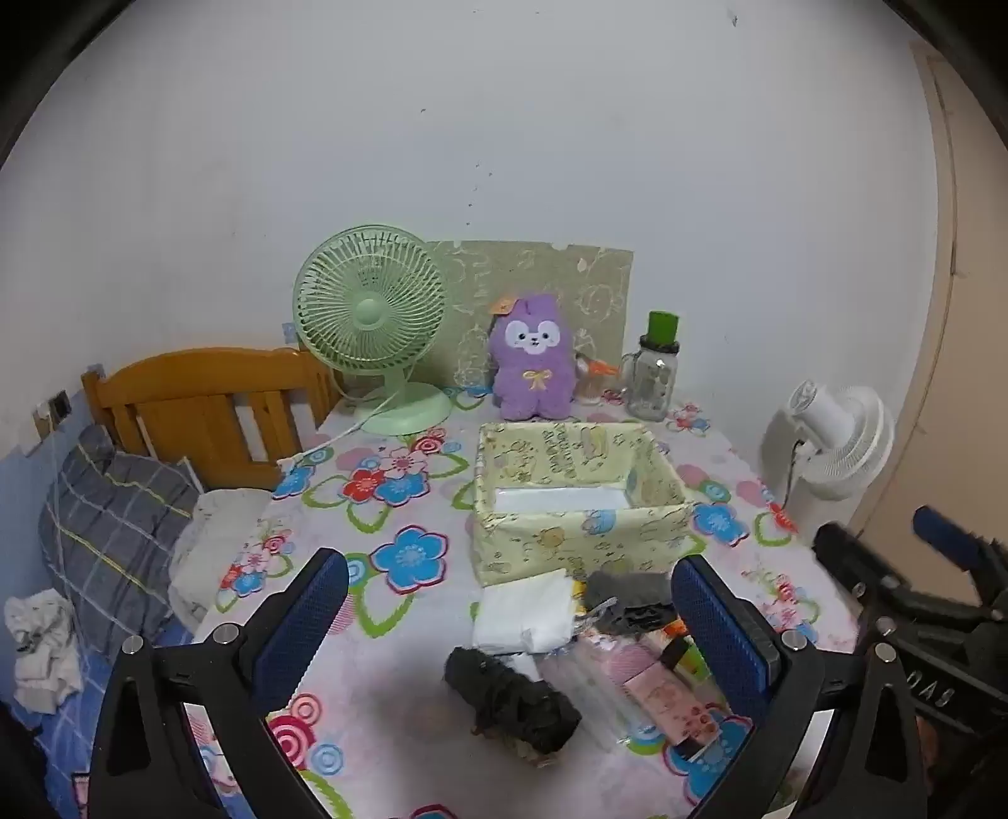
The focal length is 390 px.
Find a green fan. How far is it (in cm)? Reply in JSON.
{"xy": [369, 291], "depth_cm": 44.0}
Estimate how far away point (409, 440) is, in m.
0.582
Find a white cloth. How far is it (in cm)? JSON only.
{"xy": [523, 615], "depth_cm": 28.1}
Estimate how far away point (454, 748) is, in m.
0.218
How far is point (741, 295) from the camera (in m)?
0.664
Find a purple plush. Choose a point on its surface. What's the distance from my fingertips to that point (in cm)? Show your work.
Where the fingertips would meet: pixel (507, 541), depth ≈ 13.1 cm
Purple plush: pixel (530, 342), depth ≈ 61.8 cm
Ahead = object depth - fingertip depth = 61.8 - 13.1 = 48.7 cm
Right of the fingertips ≈ 3.6 cm
Down from the fingertips ≈ -19.5 cm
Total distance = √(ahead² + right² + down²) = √(48.7² + 3.6² + (-19.5)²) = 52.6 cm
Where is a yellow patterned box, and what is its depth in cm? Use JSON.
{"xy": [537, 453], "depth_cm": 44.4}
